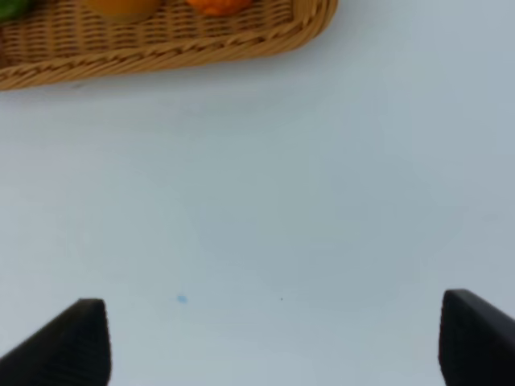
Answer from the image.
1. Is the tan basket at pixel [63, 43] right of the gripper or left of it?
Left
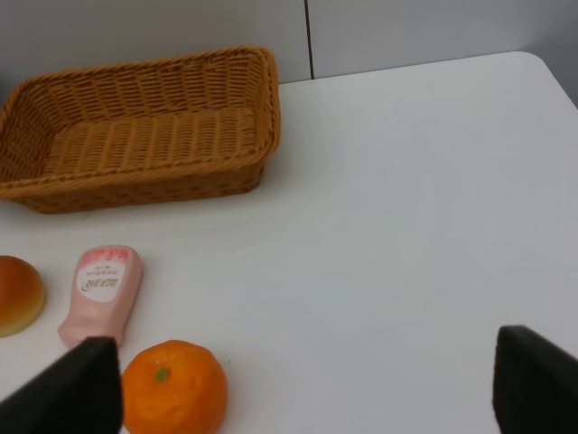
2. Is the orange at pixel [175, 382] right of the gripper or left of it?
Left
